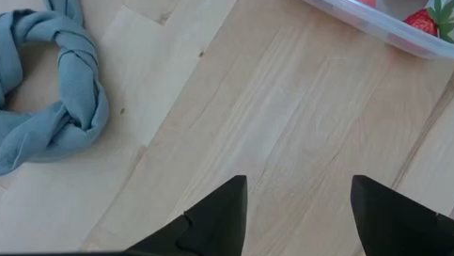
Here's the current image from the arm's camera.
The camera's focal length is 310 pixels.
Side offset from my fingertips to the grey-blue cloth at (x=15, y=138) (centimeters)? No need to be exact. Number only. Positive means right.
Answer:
-20
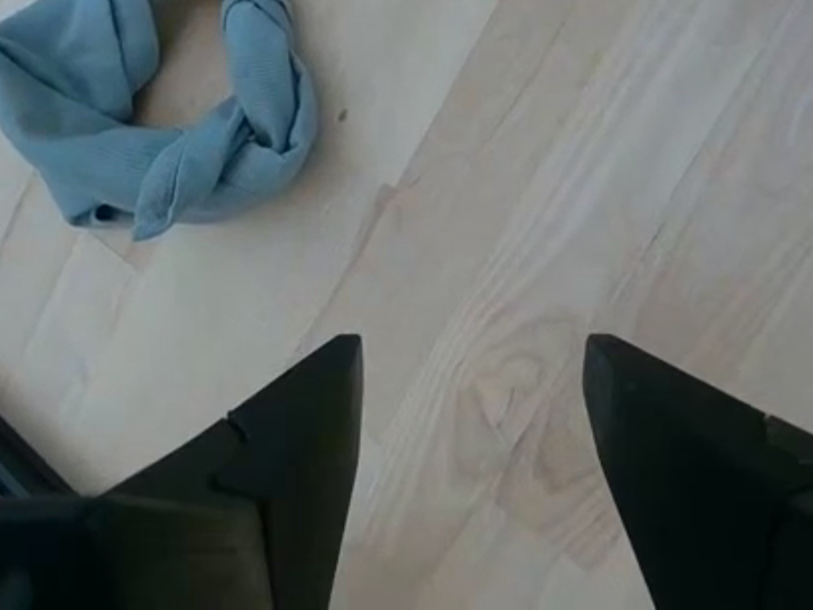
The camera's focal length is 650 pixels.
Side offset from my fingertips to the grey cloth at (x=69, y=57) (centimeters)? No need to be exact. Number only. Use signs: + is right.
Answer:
-17
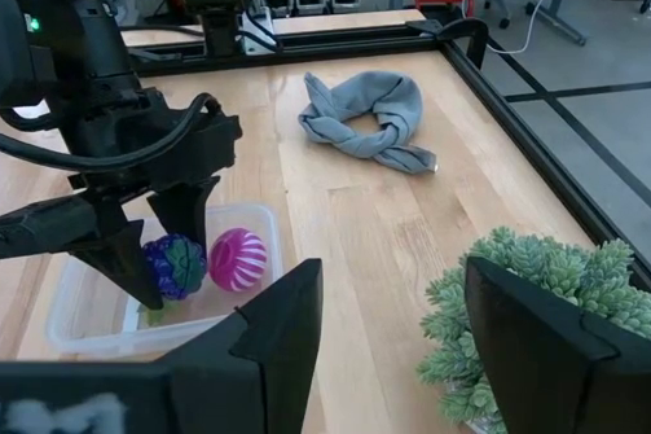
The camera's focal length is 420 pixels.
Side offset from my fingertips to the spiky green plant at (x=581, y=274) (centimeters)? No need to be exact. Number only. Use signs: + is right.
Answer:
12
